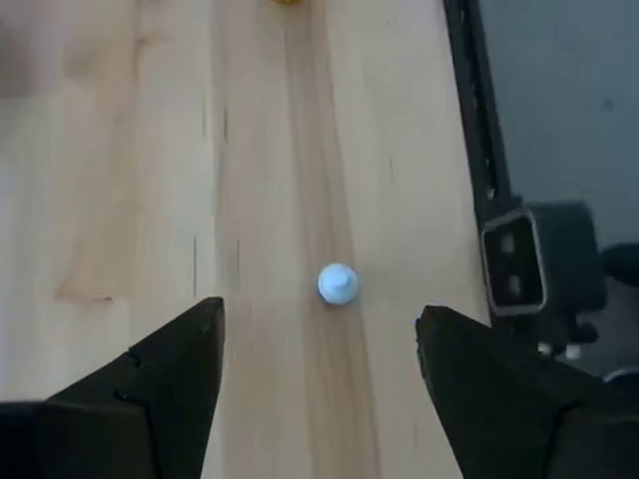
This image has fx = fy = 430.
Q1. Distance of the black frame rail at [471, 108] relative to the white-capped vial at [337, 282]?
A1. About 13.5 centimetres, straight-line.

Q2. open gripper how much for the white-capped vial?
A2. Somewhere near 1.9 centimetres.

Q3. The white-capped vial and the black frame rail: which of them is farther from the lens?
A3. The black frame rail.

